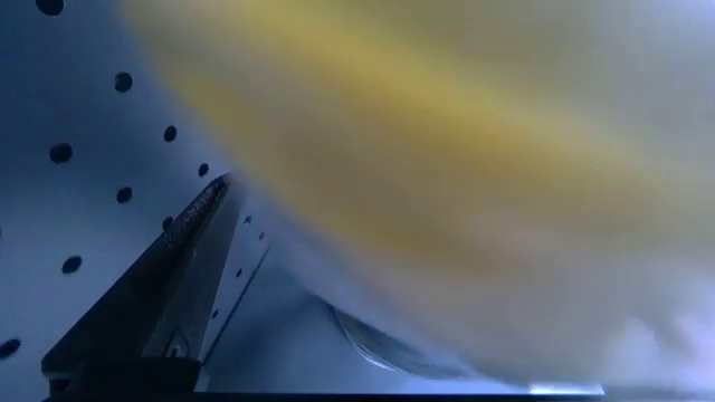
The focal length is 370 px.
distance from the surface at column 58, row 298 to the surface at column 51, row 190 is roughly 35 mm
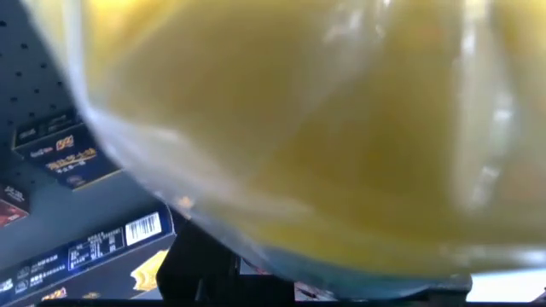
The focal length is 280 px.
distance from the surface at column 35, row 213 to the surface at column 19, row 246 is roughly 45 mm
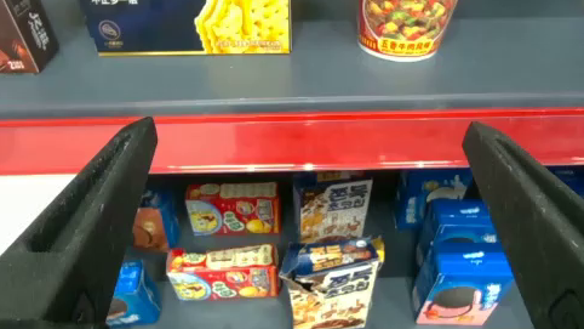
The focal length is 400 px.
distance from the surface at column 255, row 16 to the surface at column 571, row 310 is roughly 267 mm
